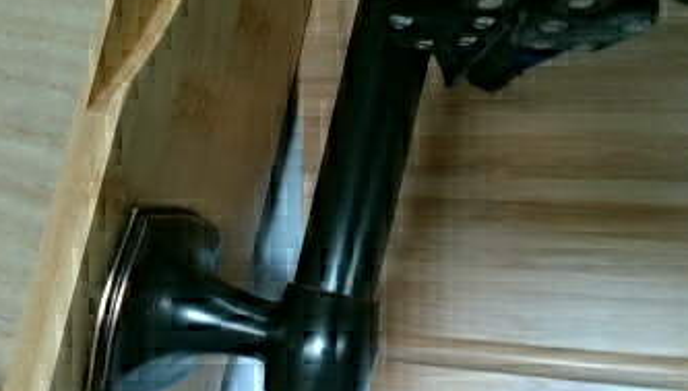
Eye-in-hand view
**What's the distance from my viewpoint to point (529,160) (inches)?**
8in

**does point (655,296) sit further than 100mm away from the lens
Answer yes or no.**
yes

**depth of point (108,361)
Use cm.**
14cm

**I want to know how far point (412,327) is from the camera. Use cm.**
21cm

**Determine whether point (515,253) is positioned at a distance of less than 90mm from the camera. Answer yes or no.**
no

